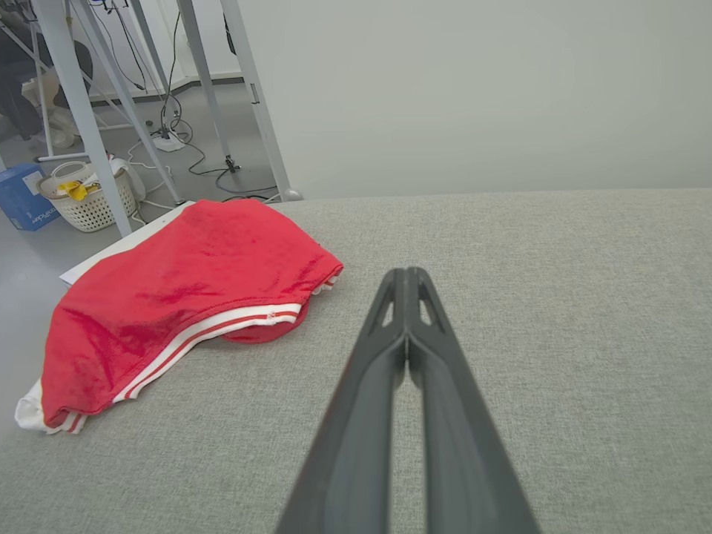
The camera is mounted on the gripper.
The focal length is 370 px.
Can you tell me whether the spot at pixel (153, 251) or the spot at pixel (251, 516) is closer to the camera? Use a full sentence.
The nearer to the camera, of the spot at pixel (153, 251) and the spot at pixel (251, 516), is the spot at pixel (251, 516).
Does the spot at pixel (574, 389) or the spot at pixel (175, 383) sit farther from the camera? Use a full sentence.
In terms of distance to the camera, between the spot at pixel (574, 389) and the spot at pixel (175, 383) the larger belongs to the spot at pixel (175, 383).
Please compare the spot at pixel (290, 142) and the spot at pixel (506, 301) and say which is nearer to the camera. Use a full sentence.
Of the two, the spot at pixel (290, 142) and the spot at pixel (506, 301), the one nearest the camera is the spot at pixel (506, 301).
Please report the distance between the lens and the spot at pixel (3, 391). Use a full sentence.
From the lens, the spot at pixel (3, 391) is about 765 mm away.
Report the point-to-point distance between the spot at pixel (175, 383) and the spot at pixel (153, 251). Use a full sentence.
The spot at pixel (153, 251) lies at a distance from the spot at pixel (175, 383) of about 102 mm.
